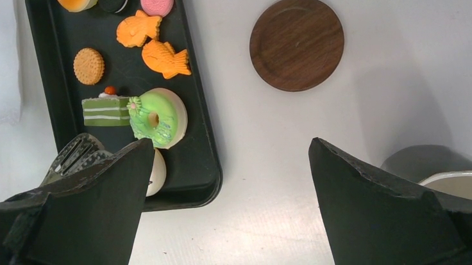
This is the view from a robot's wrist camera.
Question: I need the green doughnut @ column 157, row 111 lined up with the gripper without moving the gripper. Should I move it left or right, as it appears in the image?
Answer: right

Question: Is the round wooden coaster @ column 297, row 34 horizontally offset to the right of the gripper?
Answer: yes

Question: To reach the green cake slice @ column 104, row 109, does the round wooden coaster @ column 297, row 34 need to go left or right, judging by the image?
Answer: left

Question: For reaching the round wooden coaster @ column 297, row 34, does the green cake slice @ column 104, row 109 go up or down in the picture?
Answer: up

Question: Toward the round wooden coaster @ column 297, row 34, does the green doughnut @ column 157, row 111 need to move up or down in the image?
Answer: up

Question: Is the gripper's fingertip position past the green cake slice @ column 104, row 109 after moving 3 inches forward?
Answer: no

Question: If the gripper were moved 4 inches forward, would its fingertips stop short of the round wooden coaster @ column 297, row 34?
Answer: yes

